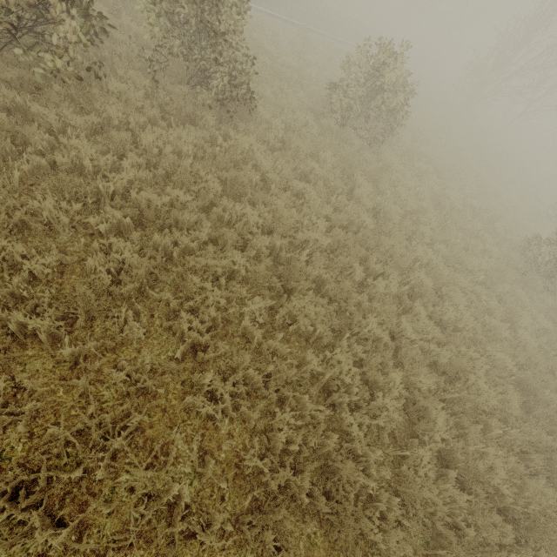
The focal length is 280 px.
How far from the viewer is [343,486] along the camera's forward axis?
3.65 metres

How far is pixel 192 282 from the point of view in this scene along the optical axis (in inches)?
164

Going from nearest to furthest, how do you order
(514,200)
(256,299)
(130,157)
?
(256,299) < (130,157) < (514,200)

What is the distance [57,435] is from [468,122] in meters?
28.4

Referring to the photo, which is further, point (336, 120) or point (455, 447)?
point (336, 120)

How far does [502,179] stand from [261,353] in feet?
62.4

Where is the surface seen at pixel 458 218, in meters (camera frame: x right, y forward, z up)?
(6.33, 9.81, 2.10)

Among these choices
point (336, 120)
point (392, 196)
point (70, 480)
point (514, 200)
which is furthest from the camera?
point (514, 200)

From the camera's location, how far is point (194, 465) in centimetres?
330

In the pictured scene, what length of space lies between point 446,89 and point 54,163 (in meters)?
32.0

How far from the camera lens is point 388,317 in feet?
19.0

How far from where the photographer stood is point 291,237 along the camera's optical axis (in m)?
6.03

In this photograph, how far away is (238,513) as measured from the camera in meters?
3.28

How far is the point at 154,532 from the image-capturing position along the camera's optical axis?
9.55ft

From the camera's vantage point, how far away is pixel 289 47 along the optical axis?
1262 centimetres

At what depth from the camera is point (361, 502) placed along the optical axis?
3936 millimetres

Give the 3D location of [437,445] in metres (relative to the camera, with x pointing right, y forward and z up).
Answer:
(2.67, 4.68, -2.80)

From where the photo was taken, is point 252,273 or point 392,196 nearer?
point 252,273

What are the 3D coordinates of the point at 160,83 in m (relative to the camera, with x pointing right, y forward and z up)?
(-2.70, 6.37, 4.45)

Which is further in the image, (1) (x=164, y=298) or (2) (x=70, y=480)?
(1) (x=164, y=298)

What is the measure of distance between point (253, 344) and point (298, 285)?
141 centimetres

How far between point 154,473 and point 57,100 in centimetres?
637

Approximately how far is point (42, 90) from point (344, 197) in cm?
702
